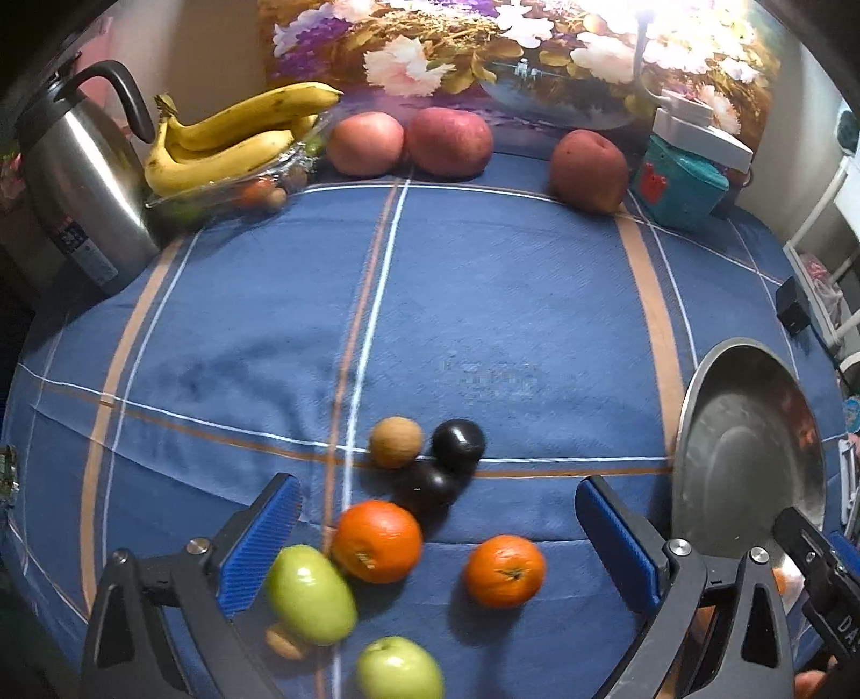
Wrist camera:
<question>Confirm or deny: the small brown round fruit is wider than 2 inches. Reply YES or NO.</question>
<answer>NO</answer>
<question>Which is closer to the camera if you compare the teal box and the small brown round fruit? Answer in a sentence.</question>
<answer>The small brown round fruit is nearer the lens.</answer>
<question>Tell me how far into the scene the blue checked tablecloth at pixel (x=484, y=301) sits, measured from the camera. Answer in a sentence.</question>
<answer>The camera is 8.1 inches from the blue checked tablecloth.</answer>
